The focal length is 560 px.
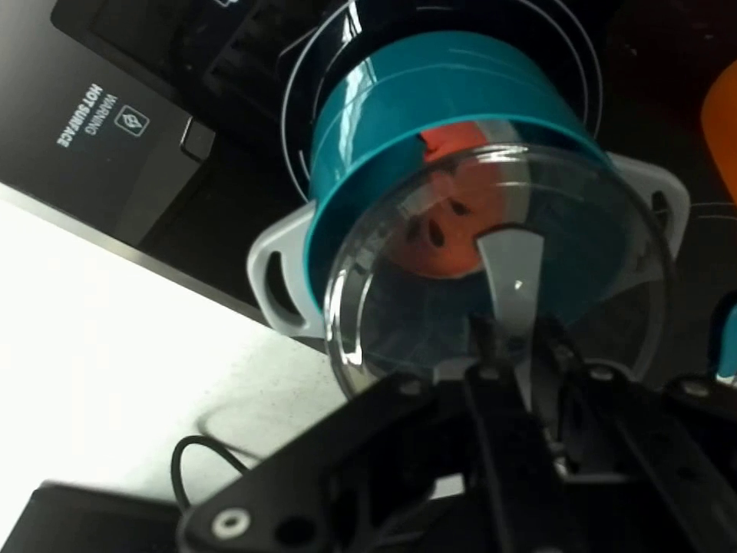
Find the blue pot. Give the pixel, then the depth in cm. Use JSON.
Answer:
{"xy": [443, 85], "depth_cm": 17.3}

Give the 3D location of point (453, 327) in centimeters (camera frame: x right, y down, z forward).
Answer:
(2.6, 1.6, 17.2)

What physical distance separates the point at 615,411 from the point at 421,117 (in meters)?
0.10

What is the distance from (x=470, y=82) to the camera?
0.17 metres

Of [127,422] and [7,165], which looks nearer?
[7,165]

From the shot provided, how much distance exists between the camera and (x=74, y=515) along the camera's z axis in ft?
1.49

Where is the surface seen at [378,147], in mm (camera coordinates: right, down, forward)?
(3, -37, 160)

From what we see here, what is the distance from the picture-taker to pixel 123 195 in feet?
0.88

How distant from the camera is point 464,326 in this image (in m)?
0.17

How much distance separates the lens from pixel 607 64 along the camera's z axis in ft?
0.77

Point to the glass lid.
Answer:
(418, 322)

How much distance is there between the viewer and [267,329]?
345 mm

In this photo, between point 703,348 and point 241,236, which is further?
point 703,348

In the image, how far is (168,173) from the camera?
0.26 metres

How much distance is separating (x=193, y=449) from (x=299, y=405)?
9.5 centimetres

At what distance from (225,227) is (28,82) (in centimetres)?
9.7

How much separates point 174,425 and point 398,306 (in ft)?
0.97

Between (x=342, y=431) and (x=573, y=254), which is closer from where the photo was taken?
(x=342, y=431)

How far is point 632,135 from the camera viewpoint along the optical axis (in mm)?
261
